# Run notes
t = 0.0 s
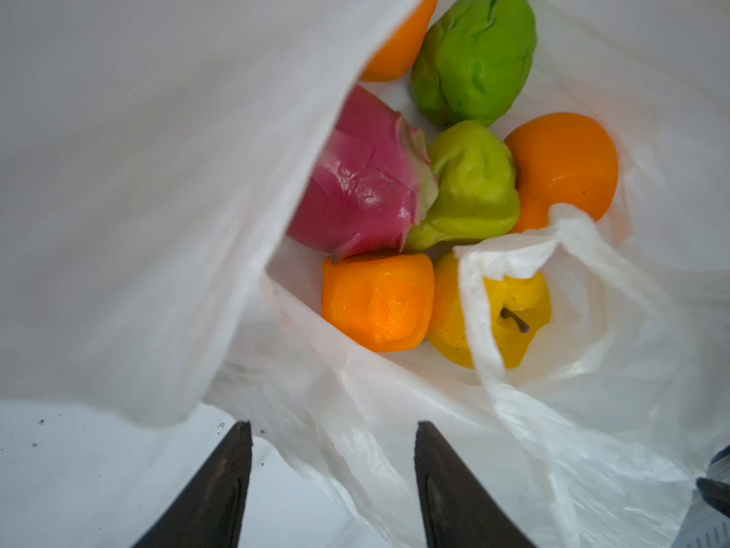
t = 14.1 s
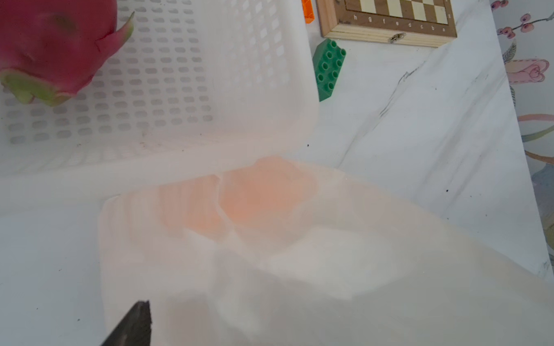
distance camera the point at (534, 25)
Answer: Roughly 61.9 cm.
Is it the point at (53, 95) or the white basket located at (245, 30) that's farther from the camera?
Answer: I'd go with the white basket located at (245, 30).
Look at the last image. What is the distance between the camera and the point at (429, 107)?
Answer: I'd say 46.9 cm.
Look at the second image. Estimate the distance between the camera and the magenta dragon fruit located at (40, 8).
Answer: 13.1 cm from the camera.
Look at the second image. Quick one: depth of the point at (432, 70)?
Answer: 48.1 cm or so.
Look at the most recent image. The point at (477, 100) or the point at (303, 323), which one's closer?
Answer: The point at (303, 323), by the look of it.
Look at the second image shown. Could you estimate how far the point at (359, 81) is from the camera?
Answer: Roughly 39.4 cm from the viewpoint.
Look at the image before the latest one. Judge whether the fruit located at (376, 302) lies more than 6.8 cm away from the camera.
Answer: yes
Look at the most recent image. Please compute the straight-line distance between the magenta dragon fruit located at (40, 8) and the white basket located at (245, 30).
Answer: That's roughly 14.6 cm.
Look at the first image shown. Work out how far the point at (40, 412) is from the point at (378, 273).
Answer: Roughly 22.9 cm in a straight line.
